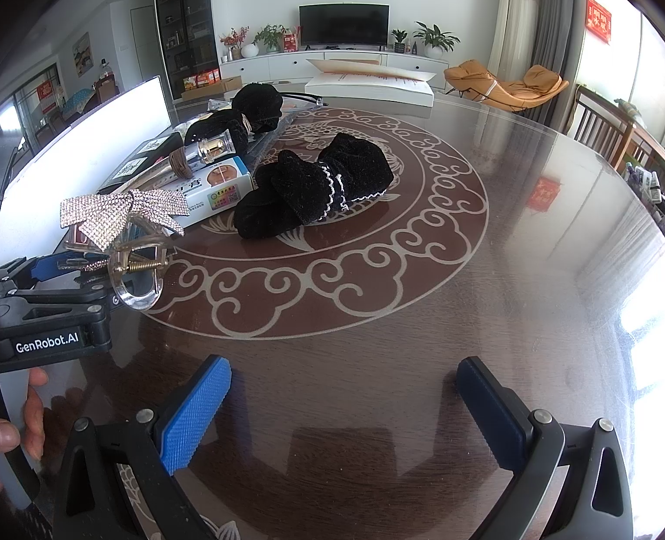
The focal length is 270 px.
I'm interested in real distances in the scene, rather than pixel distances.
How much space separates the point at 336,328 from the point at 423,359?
1.75 inches

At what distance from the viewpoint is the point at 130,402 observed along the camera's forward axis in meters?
0.099

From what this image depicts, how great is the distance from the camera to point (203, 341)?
0.123 meters

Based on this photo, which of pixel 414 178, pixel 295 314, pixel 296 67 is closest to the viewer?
pixel 295 314

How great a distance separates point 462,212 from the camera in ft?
0.591

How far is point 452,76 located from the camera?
1.438 m

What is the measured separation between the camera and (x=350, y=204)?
0.555 ft

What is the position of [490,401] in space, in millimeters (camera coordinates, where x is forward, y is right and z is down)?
(74, 55, 46)

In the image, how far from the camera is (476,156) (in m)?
0.242

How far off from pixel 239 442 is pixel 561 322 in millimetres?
191

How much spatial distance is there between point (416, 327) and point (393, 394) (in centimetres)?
3.6

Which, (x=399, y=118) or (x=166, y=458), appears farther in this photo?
(x=399, y=118)

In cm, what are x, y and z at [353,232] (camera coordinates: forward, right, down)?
(16.7, 1.3, -2.4)

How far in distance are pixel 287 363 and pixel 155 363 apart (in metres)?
0.075

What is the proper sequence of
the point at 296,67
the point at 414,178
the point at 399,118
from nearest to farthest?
the point at 414,178
the point at 399,118
the point at 296,67

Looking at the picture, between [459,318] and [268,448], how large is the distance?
0.366 feet

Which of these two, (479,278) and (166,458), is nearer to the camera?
(166,458)

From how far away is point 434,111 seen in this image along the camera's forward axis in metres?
0.334

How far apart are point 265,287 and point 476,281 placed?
0.121 metres

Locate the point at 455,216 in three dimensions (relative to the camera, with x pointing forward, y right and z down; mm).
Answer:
(178, 88, -40)

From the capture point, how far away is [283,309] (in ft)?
0.440

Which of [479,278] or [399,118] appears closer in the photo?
[479,278]

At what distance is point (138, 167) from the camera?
0.623ft
